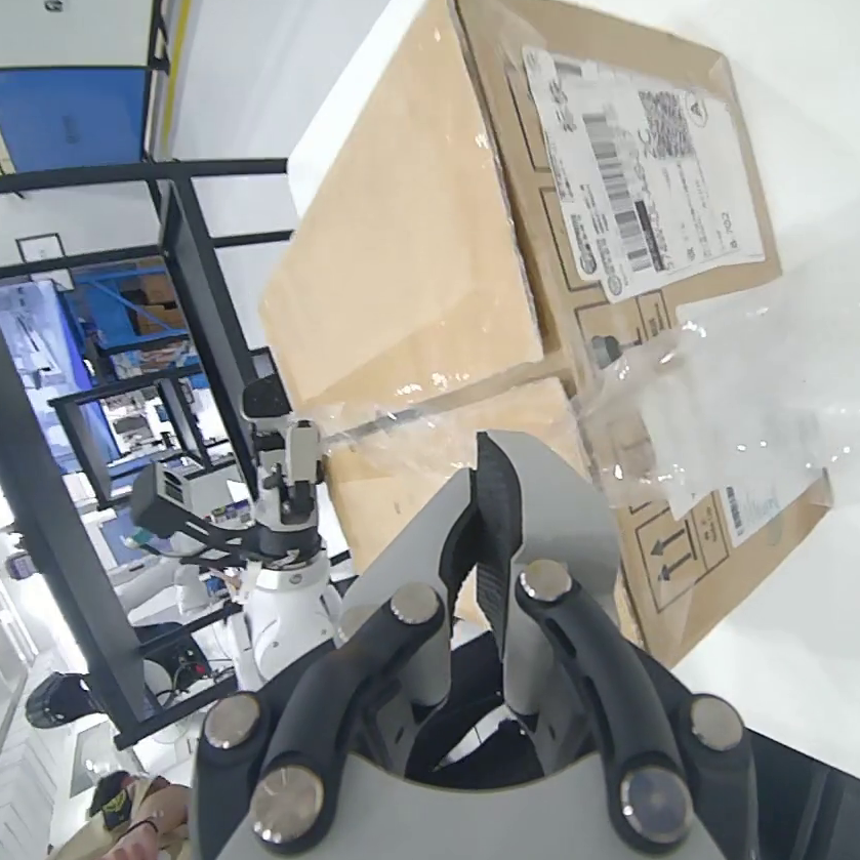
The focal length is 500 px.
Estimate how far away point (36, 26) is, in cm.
210.2
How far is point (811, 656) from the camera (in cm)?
30.1
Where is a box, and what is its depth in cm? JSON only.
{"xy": [472, 257], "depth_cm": 16.5}
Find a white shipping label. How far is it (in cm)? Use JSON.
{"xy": [649, 171], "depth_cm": 17.7}
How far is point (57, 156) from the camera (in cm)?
305.3
